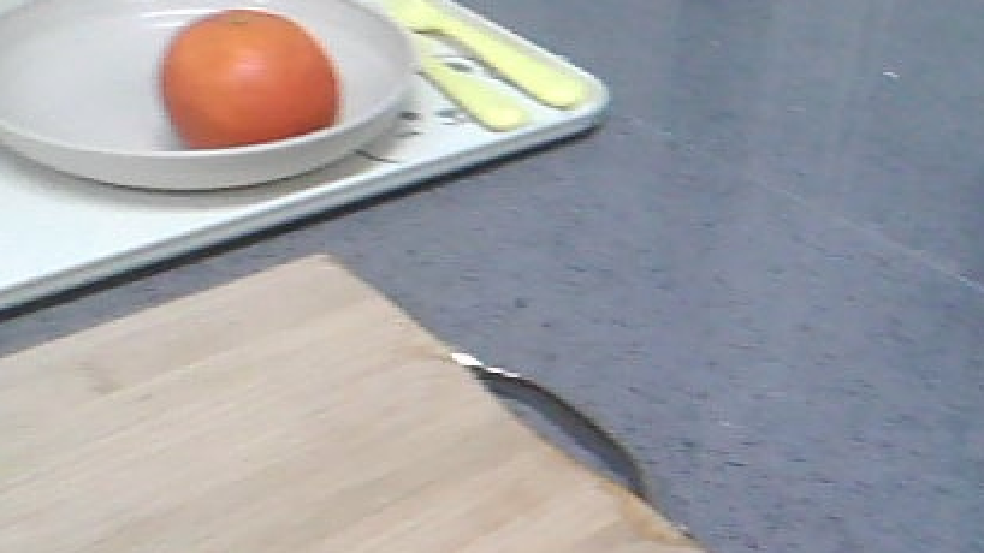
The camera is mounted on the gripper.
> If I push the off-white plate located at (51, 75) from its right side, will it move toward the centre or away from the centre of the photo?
away from the centre
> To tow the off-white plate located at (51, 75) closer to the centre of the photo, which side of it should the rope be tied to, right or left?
right
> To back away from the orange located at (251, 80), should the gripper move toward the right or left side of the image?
right
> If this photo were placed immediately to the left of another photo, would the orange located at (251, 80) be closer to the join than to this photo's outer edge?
no
